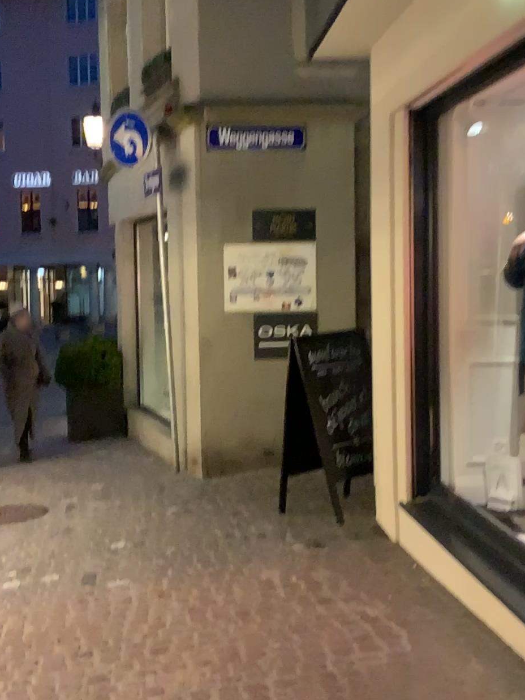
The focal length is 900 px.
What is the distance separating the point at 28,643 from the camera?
3926 millimetres

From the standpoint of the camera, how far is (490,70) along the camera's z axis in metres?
3.90

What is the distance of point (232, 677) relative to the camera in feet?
11.4

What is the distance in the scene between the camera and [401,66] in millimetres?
4752

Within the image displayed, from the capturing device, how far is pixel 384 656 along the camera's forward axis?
3620mm

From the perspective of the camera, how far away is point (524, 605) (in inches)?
145

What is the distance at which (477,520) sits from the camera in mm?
4486

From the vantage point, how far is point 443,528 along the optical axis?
4.67m

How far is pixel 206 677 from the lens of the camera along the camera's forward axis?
3479mm
